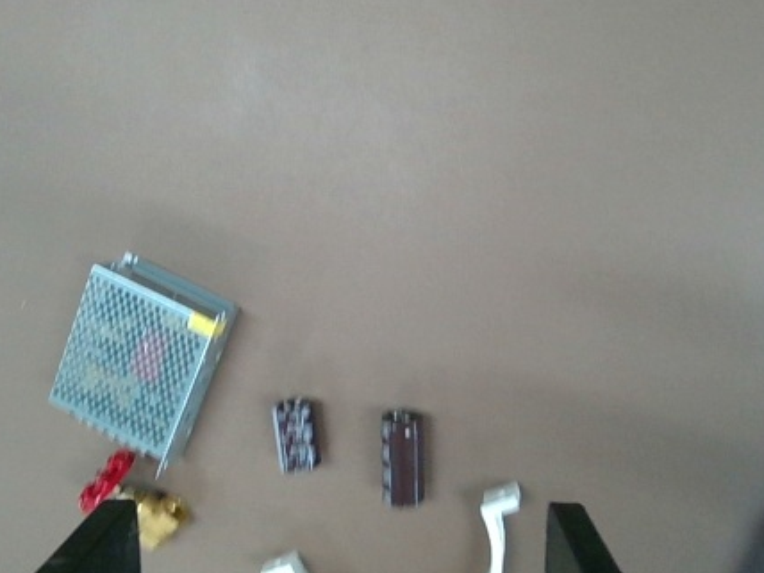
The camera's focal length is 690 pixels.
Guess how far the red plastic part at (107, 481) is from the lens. 503 millimetres
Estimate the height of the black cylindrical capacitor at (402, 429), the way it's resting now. 24 millimetres
